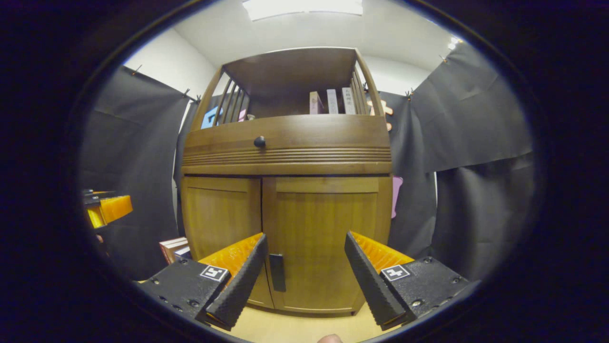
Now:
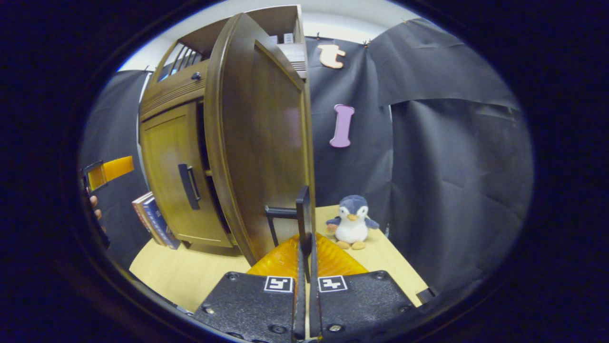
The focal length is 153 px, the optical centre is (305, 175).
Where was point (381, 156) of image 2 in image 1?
[424, 223]
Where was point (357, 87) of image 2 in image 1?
[405, 153]
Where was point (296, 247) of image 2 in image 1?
moved
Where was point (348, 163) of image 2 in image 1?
[393, 232]
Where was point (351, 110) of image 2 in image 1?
[400, 181]
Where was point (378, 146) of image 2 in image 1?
[422, 212]
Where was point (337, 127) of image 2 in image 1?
hidden
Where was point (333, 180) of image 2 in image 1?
hidden
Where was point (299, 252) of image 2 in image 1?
on the gripper
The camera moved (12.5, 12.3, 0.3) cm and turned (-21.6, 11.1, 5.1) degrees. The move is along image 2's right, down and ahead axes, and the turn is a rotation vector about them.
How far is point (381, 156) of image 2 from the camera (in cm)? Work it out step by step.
Match in image 1: (424, 223)
Lens distortion: too large to triangulate
Depth: about 99.1 cm
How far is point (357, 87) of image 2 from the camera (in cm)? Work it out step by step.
Match in image 1: (405, 153)
Lens distortion: too large to triangulate
Depth: about 87.0 cm
